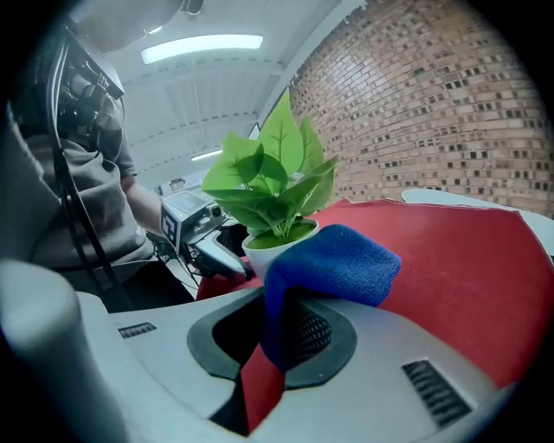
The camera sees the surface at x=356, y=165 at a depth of 139 cm.
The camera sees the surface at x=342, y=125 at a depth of 131 cm.
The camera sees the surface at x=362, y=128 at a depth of 110 cm.
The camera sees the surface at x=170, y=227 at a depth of 19 cm.
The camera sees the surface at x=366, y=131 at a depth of 107 cm.
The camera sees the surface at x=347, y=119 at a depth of 121 cm.
